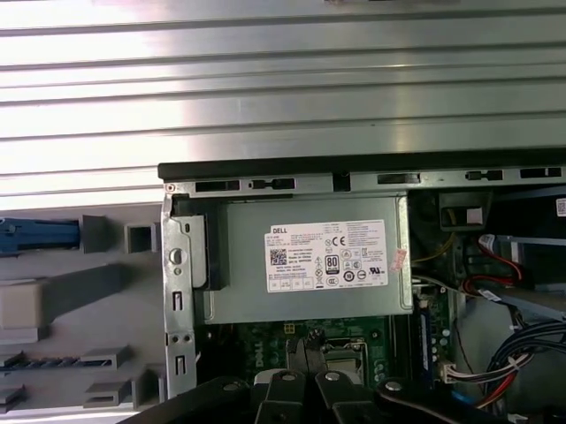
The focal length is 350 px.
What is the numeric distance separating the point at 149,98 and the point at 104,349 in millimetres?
272

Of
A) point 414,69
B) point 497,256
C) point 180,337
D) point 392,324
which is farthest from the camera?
point 414,69

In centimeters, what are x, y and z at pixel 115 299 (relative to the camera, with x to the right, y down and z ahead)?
(-17.8, 8.8, 36.8)

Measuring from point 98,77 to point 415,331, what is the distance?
0.431 metres

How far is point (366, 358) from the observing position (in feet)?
1.173

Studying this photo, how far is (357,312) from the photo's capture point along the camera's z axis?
0.222 meters

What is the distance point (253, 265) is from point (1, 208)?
32.7cm

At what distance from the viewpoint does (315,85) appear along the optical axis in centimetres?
38.6

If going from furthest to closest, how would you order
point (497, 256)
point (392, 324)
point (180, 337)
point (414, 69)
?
point (414, 69)
point (392, 324)
point (497, 256)
point (180, 337)

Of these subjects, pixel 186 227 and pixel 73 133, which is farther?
pixel 73 133

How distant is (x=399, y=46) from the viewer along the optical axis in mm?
389

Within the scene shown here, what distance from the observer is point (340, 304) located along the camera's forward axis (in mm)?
222

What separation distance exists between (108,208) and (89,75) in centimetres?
14.9

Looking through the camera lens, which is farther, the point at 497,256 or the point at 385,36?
the point at 385,36

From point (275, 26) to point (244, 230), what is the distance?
0.899ft

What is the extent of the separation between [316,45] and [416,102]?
128mm

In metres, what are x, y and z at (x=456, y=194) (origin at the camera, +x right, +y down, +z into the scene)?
(0.113, -0.014, 0.227)

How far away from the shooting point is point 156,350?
0.368 m

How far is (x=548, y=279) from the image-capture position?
28.6 cm

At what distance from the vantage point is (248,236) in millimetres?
221

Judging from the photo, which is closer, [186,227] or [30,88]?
[186,227]

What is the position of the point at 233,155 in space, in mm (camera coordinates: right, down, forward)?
(-55, -66, 381)

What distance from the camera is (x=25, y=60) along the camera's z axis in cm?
37.9
